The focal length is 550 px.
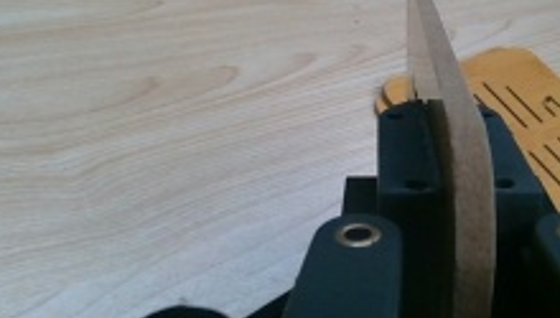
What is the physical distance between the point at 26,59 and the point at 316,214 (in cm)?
15.3

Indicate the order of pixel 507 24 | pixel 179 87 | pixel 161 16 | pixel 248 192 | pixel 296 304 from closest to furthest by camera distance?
pixel 296 304
pixel 248 192
pixel 179 87
pixel 161 16
pixel 507 24

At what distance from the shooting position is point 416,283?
83 millimetres

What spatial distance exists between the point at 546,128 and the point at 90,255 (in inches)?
9.82

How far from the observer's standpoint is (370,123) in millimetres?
296

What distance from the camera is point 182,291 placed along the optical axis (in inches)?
8.59

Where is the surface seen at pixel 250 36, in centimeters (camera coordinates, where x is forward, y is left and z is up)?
(32.0, 1.6, 7.0)

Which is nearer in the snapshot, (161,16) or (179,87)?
(179,87)

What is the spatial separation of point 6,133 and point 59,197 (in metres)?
0.04

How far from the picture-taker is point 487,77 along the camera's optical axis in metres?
0.33

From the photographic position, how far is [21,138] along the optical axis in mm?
248

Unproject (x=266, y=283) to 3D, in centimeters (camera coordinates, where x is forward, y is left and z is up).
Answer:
(22.6, 0.4, -4.9)

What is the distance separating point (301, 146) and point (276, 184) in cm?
2.8

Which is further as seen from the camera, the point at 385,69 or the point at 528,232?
the point at 385,69

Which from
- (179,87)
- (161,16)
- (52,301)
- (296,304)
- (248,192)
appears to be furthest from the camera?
(161,16)

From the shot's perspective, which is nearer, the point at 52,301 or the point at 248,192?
the point at 52,301

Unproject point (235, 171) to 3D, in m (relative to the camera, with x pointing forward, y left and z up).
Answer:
(0.258, 0.019, -0.005)

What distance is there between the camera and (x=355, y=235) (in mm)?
76

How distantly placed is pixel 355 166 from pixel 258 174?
4.9 cm

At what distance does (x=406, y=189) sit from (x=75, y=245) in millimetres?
172

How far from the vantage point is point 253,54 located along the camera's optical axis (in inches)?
12.24

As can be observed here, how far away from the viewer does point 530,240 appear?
0.07 m

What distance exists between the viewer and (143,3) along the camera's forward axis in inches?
12.57
